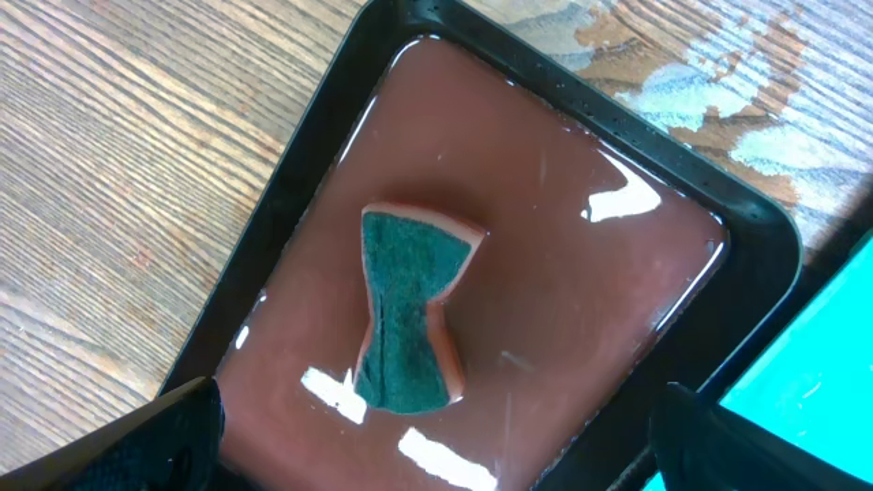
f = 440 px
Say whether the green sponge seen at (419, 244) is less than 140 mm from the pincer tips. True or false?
true
